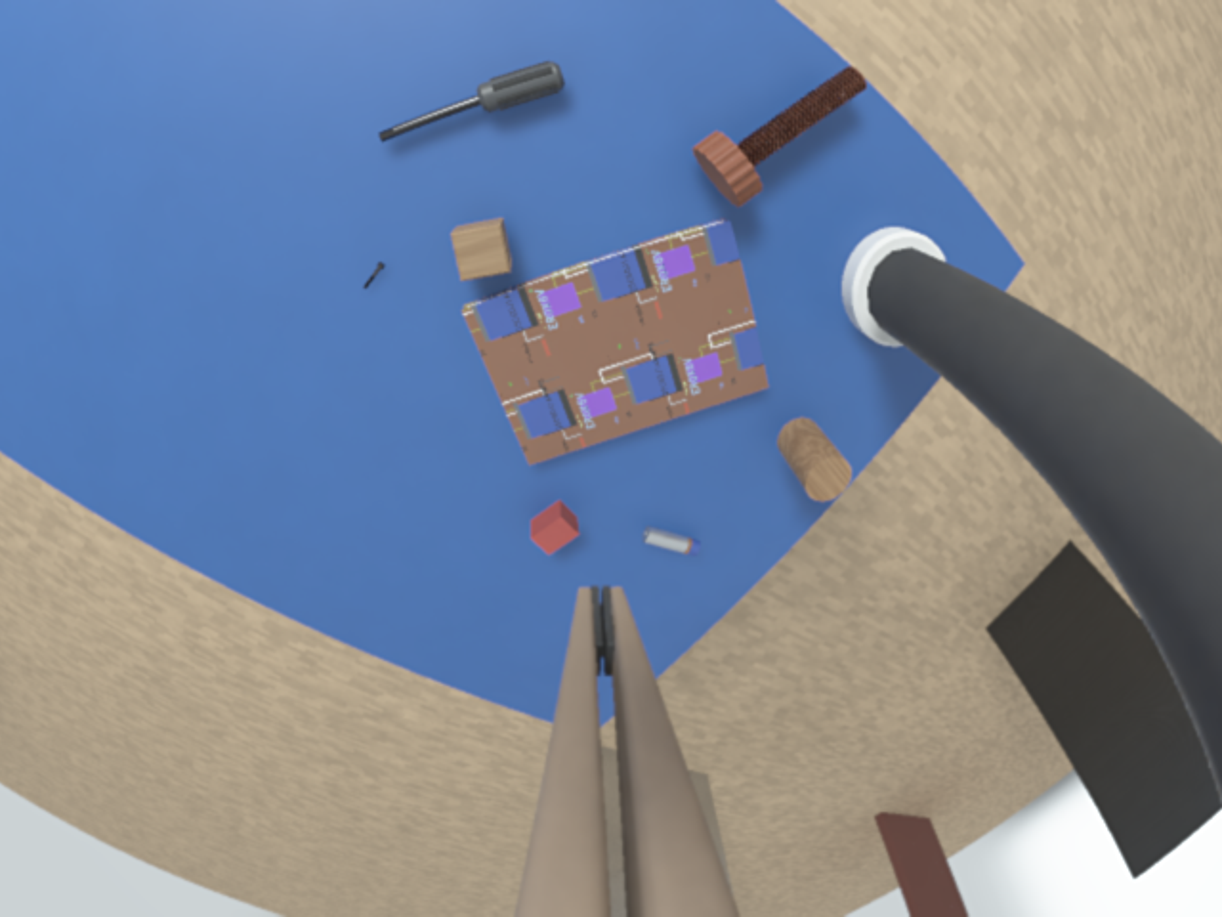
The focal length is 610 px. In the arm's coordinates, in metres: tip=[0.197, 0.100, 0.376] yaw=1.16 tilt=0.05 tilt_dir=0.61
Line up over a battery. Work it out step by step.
Battery: at (671, 541)
Where the gripper would land: (558, 295)
Gap right in the image ~ 0.095 m
Gap up in the image ~ -0.207 m
Image right, in the arm's axes = (cos(yaw), sin(yaw)) = (cos(1.16), sin(1.16)) = (0.399, 0.917)
Image up, in the arm's axes = (-sin(yaw), cos(yaw)) = (-0.917, 0.399)
Move = gap right * image right + gap up * image up = 0.095 * (0.399, 0.917) + (-0.207) * (-0.917, 0.399) = (0.228, 0.005) m
New position = tip + move = (0.197, 0.100) + (0.228, 0.005) = (0.425, 0.105) m
Distance to move = sqrt(0.228**2 + 0.005**2) = 0.228 m
Lined up before moving (within 0.02 m)? 0.228 >= 0.02, so no
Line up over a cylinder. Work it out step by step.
Cylinder: at (814, 459)
Where the gripper would land: (558, 295)
Gap right in the image ~ 0.184 m
Gap up in the image ~ -0.103 m
Image right, in the arm's axes = (cos(yaw), sin(yaw)) = (cos(1.16), sin(1.16)) = (0.399, 0.917)
Image up, in the arm's axes = (-sin(yaw), cos(yaw)) = (-0.917, 0.399)
Move = gap right * image right + gap up * image up = 0.184 * (0.399, 0.917) + (-0.103) * (-0.917, 0.399) = (0.168, 0.128) m
New position = tip + move = (0.197, 0.100) + (0.168, 0.128) = (0.365, 0.228) m
Distance to move = sqrt(0.168**2 + 0.128**2) = 0.211 m
Lined up before moving (within 0.02 m)? 0.211 >= 0.02, so no
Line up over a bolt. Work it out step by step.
Bolt: at (776, 132)
Where the gripper would land: (558, 295)
Gap right in the image ~ 0.133 m
Gap up in the image ~ 0.117 m
Image right, in the arm's axes = (cos(yaw), sin(yaw)) = (cos(1.16), sin(1.16)) = (0.399, 0.917)
Image up, in the arm's axes = (-sin(yaw), cos(yaw)) = (-0.917, 0.399)
Move = gap right * image right + gap up * image up = 0.133 * (0.399, 0.917) + 0.117 * (-0.917, 0.399) = (-0.054, 0.169) m
New position = tip + move = (0.197, 0.100) + (-0.054, 0.169) = (0.143, 0.269) m
Distance to move = sqrt((-0.054)**2 + 0.169**2) = 0.177 m
Lined up before moving (within 0.02 m)? 0.177 >= 0.02, so no
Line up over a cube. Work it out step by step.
Cube: at (482, 249)
Where the gripper would land: (558, 295)
Gap right in the image ~ -0.048 m
Gap up in the image ~ 0.036 m
Image right, in the arm's axes = (cos(yaw), sin(yaw)) = (cos(1.16), sin(1.16)) = (0.399, 0.917)
Image up, in the arm's axes = (-sin(yaw), cos(yaw)) = (-0.917, 0.399)
Move = gap right * image right + gap up * image up = -0.048 * (0.399, 0.917) + 0.036 * (-0.917, 0.399) = (-0.052, -0.030) m
New position = tip + move = (0.197, 0.100) + (-0.052, -0.030) = (0.145, 0.070) m
Distance to move = sqrt((-0.052)**2 + (-0.030)**2) = 0.060 m
Lined up before moving (within 0.02 m)? 0.060 >= 0.02, so no
